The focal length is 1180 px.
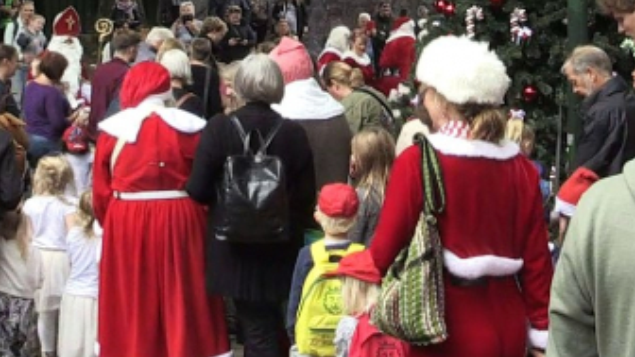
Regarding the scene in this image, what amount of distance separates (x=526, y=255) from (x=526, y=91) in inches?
175

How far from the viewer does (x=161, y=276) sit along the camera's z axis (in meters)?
6.53

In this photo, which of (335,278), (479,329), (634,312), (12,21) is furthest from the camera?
(12,21)

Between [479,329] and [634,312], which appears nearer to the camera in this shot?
[634,312]

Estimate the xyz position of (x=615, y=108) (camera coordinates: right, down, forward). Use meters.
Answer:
(1.50, -0.35, 5.82)

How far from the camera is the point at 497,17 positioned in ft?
29.2

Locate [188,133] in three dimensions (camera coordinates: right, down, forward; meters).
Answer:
(-0.70, -0.25, 6.48)

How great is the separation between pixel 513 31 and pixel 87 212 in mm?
3444

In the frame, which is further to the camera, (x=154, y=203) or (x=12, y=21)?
(x=12, y=21)

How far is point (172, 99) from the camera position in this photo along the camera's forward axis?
7178 mm

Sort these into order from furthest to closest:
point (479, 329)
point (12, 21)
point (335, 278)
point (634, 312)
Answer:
point (12, 21), point (335, 278), point (479, 329), point (634, 312)

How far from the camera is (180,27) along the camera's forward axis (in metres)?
16.4

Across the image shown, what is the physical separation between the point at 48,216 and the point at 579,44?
340 centimetres

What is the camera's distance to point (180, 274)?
6.49 meters

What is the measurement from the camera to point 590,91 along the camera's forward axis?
19.6 feet

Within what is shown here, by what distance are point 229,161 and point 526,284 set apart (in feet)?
6.63

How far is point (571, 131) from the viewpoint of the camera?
22.5 feet

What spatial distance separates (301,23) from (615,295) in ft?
67.5

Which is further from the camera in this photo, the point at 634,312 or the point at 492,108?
the point at 492,108

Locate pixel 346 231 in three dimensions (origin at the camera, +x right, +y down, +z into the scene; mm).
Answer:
(142, 253, 5681)

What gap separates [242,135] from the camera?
6133 millimetres

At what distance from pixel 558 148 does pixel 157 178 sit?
2.82 m

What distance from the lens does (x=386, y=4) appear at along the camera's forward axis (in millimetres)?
21152
